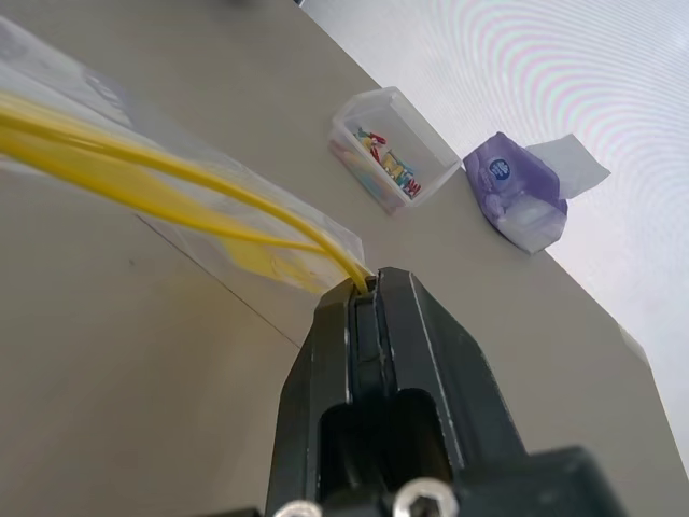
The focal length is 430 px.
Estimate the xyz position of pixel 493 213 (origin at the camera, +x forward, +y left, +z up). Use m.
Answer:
(0.498, -0.179, 0.052)

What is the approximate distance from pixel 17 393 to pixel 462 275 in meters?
0.336

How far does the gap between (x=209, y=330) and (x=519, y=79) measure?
672 mm

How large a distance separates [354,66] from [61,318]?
47.3 centimetres

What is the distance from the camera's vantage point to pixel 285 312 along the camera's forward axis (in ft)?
0.744

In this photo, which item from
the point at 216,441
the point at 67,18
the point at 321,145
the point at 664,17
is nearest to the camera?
the point at 216,441

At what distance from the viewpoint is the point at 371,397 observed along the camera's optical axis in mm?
64

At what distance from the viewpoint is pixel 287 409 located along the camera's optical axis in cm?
6.5

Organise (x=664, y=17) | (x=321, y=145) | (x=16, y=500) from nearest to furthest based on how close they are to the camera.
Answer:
(x=16, y=500), (x=321, y=145), (x=664, y=17)

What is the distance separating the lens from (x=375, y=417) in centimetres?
6.4

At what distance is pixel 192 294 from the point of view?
0.645 ft

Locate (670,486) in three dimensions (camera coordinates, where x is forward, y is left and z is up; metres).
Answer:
(0.411, -0.321, -0.223)

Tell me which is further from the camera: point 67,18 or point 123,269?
point 67,18

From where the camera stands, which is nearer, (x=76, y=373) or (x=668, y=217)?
(x=76, y=373)

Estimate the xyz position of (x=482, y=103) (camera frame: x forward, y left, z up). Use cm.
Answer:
(71.1, -23.9, 26.0)

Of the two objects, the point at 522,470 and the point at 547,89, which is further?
the point at 547,89

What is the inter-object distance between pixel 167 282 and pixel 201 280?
18 millimetres

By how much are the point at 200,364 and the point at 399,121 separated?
1.095ft

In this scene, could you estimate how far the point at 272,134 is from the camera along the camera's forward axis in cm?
32.6

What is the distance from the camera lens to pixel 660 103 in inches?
23.94

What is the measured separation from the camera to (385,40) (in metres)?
0.727

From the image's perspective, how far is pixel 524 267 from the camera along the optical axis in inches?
19.72

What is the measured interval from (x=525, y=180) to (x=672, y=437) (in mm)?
345
